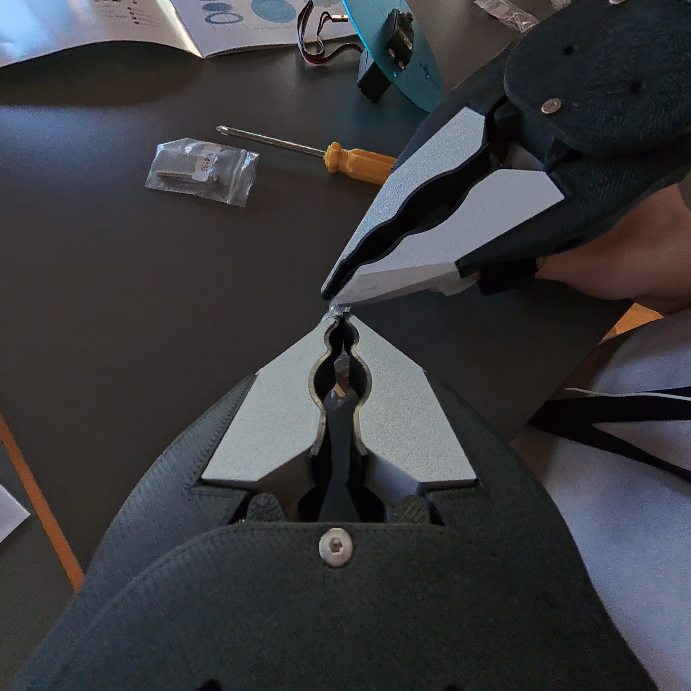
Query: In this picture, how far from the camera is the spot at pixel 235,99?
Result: 0.216m from the camera.
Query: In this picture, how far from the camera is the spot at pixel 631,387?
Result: 0.162m from the camera.
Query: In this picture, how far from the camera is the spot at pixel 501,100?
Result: 0.119m from the camera.
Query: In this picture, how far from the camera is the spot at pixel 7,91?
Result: 0.189m from the camera.
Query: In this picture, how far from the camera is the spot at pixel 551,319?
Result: 0.189m from the camera.
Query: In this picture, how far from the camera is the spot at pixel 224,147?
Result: 0.190m from the camera.
